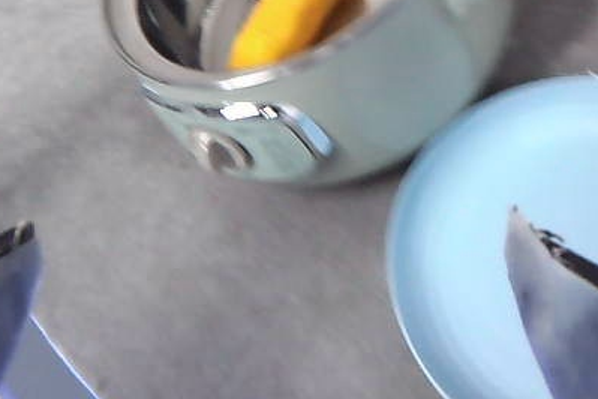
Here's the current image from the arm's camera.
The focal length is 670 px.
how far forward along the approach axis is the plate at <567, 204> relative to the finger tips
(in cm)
approximately 21.2 centimetres
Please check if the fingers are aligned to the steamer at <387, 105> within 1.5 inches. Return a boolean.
false
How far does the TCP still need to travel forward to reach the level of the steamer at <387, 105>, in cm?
approximately 22.7 centimetres
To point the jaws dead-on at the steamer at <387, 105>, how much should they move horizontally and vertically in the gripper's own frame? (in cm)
6.0 centimetres right, 5.8 centimetres down
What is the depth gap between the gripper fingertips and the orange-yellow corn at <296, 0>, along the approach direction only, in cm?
approximately 31.0 centimetres
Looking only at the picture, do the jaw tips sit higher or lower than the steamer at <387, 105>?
lower
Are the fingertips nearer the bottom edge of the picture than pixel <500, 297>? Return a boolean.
false
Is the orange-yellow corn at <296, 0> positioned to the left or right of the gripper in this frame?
right
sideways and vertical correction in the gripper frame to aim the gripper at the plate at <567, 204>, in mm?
158 millimetres right, 110 millimetres down
